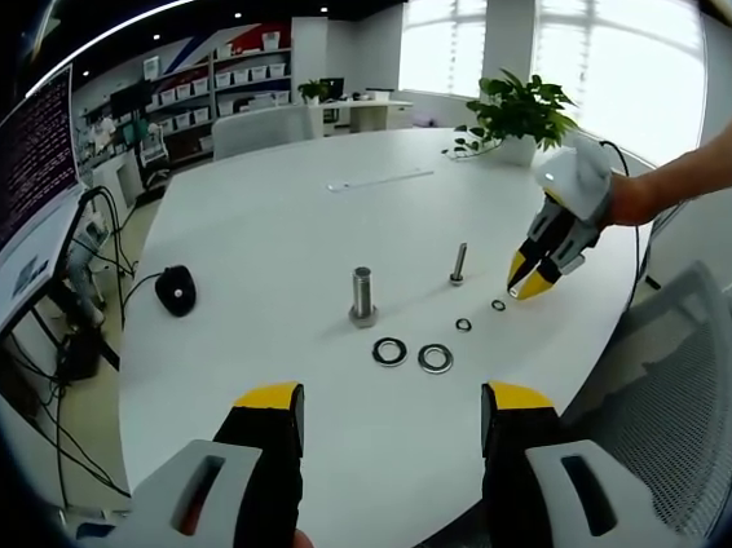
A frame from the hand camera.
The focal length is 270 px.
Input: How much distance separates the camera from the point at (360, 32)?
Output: About 3569 mm.
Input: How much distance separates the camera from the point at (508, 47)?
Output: About 1888 mm.
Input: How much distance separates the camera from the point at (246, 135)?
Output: About 944 mm.
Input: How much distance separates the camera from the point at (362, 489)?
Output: About 169 mm.
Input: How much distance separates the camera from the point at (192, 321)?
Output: About 303 mm.
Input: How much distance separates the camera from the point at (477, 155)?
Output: About 899 mm.
